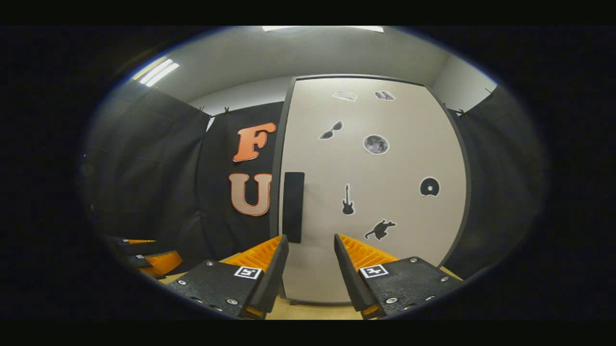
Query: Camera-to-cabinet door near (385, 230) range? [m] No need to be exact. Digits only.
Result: 0.21
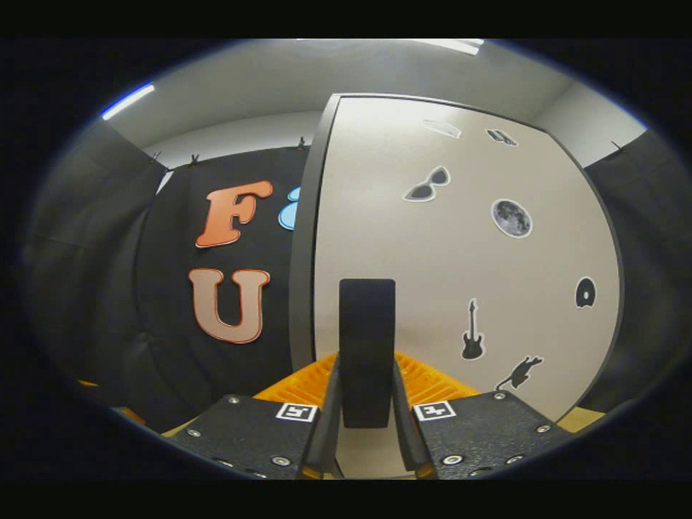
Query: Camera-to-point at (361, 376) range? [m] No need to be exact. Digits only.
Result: 0.11
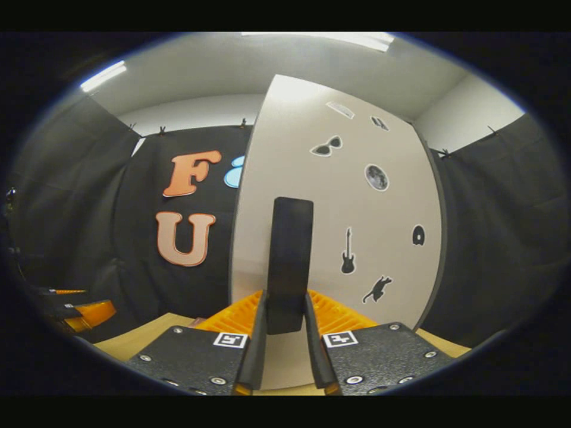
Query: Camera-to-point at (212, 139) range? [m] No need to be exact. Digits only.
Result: 0.88
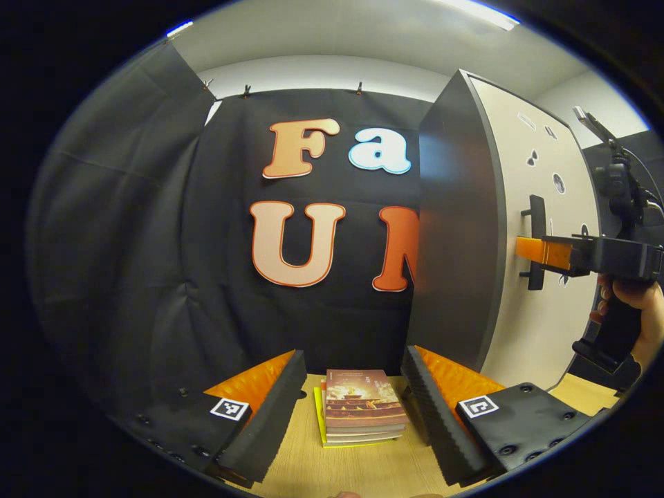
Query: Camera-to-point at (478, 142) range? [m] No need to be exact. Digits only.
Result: 0.27
